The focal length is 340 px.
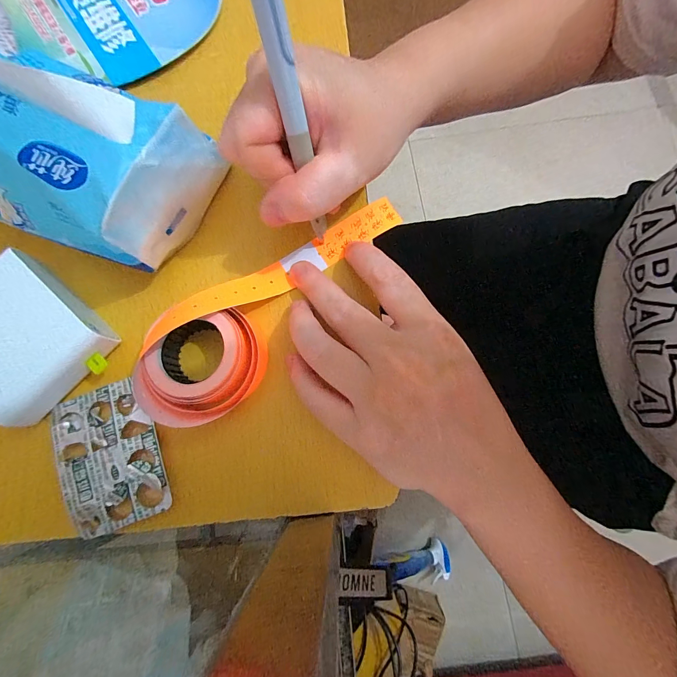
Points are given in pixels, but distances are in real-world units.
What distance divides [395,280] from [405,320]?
0.02 meters

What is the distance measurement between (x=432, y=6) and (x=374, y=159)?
1.11m

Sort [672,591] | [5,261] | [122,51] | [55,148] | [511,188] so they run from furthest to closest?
[511,188] → [122,51] → [672,591] → [5,261] → [55,148]

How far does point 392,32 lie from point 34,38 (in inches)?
39.71

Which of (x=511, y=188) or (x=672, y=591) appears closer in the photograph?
(x=672, y=591)

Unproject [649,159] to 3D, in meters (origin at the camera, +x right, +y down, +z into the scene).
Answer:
(0.840, -0.482, 0.918)

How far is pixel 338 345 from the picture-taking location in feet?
0.56

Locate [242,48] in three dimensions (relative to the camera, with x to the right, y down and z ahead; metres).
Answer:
(-0.070, -0.212, 0.249)

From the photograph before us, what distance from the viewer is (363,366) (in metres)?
0.17

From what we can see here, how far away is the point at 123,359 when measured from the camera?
0.20 m

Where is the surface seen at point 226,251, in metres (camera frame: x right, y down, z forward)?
(-0.072, -0.056, 0.219)

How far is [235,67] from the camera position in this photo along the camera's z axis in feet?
0.80

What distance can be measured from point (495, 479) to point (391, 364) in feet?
0.28

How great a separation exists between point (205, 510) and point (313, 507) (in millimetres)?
59

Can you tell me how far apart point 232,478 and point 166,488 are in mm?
35

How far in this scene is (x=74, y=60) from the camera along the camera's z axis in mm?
247

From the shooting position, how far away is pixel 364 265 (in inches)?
7.43

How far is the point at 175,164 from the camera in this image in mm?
177

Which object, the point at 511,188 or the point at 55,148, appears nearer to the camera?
the point at 55,148

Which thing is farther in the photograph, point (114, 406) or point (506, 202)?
point (506, 202)

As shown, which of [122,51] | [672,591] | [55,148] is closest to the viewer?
[55,148]

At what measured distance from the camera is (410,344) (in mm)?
169

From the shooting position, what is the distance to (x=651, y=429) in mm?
244
